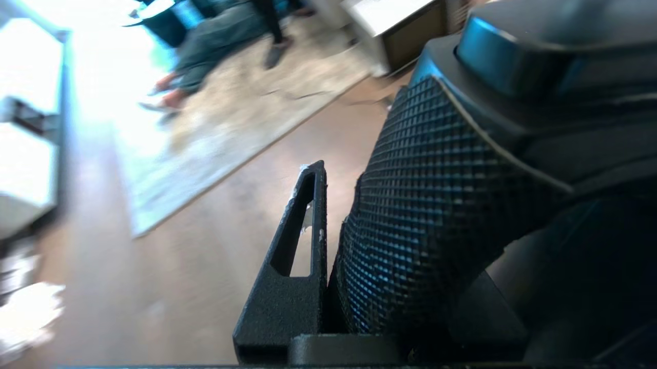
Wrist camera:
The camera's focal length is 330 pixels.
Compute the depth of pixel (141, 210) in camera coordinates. 1947 mm.
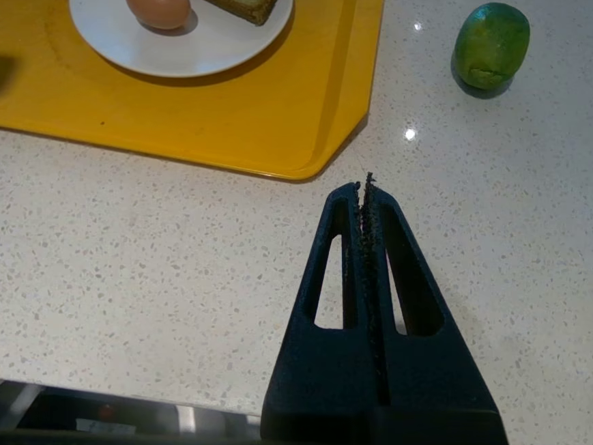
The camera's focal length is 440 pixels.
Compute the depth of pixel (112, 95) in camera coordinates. 355 mm.
